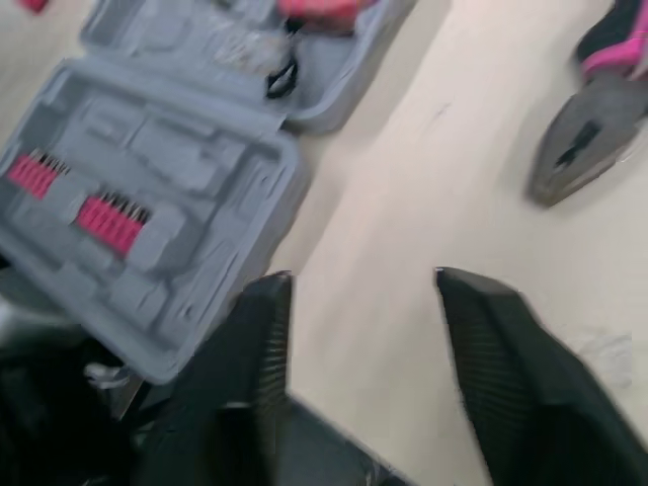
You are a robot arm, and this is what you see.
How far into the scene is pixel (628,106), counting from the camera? 14.3 centimeters
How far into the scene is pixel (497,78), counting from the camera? 17.6 centimeters
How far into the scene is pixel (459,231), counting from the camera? 16.2 centimeters
